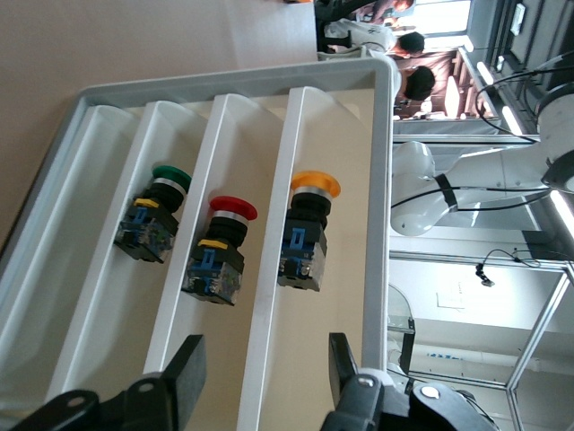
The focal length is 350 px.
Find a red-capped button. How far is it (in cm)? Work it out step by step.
Position in the image: (220, 251)
Edge pixels: (207, 301), (233, 196)
Apparent size = √((233 - 207)² + (301 - 196)²) = 108 px
Real size ≈ 7.8 cm
Distance from the camera = focal length · real size / apparent size = 350 · 7.8 / 108 = 25.3 cm
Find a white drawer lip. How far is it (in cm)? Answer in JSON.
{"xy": [259, 359], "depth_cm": 18.9}
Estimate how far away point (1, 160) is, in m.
0.264
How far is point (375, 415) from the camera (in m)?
0.096
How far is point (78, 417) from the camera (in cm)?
9.9
